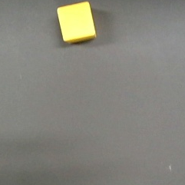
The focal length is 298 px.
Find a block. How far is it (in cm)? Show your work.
Pixel: (76, 22)
Opposite edges: (59, 27), (93, 19)
Apparent size = √((93 - 59)² + (27 - 19)²) = 35 px
Physical size ≈ 5.4 cm
Depth = focal length · physical size / apparent size = 298 · 5.4 / 35 = 46.0 cm
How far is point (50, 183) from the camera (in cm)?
54.4
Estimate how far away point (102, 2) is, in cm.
49.3
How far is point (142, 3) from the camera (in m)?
0.49
